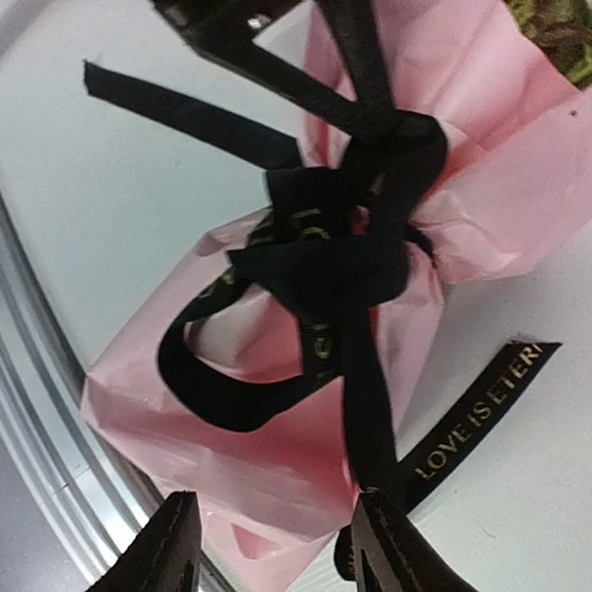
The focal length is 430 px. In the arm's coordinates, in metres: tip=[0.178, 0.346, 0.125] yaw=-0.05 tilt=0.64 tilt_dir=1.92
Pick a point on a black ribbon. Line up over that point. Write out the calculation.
Black ribbon: pixel (333, 264)
Where the gripper would land: (326, 450)
Error right in the image ≈ 0.008 m
Error up in the image ≈ 0.065 m
Image right, in the arm's axes = (cos(yaw), sin(yaw)) = (cos(-0.05), sin(-0.05)) = (0.999, -0.050)
Image up, in the arm's axes = (-sin(yaw), cos(yaw)) = (0.050, 0.999)
Move = error right * image right + error up * image up = 0.008 * (0.999, -0.050) + 0.065 * (0.050, 0.999) = (0.011, 0.065) m
Goal = tip + move = (0.178, 0.346) + (0.011, 0.065) = (0.189, 0.411) m
Distance to move = sqrt(0.011^2 + 0.065^2) = 0.066 m
Lined up before moving (within 0.02 m)? 0.066 >= 0.02, so no
